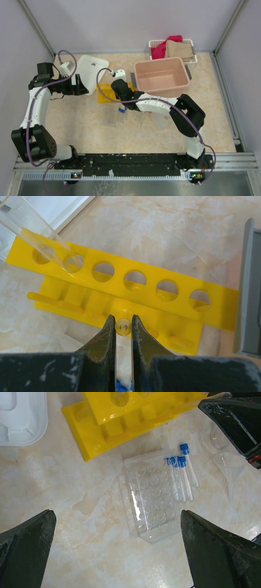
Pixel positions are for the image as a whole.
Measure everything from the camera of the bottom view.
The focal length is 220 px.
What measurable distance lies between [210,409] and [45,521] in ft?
0.725

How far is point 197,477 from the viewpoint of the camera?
41.3 centimetres

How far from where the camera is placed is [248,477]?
481 mm

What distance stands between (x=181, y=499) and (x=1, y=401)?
0.310 metres

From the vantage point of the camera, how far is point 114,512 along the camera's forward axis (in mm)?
341

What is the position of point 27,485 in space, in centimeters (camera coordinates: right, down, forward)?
(-13.4, -0.5, 27.7)

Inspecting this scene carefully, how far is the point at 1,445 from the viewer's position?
24.6 centimetres

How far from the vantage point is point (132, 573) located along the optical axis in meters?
0.367

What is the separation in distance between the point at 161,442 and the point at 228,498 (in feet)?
0.645

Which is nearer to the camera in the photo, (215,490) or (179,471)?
(179,471)

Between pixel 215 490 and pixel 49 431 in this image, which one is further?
pixel 215 490

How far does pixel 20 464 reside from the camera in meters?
0.270

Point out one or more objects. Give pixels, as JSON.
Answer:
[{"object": "clear rack", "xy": [151, 500]}, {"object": "clear funnel", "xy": [223, 462]}]

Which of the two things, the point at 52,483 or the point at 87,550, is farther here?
the point at 87,550

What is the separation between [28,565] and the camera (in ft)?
0.339

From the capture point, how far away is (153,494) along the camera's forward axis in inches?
14.55

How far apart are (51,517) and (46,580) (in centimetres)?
20.3

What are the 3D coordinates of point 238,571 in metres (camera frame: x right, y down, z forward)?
(0.039, 0.029, 0.082)
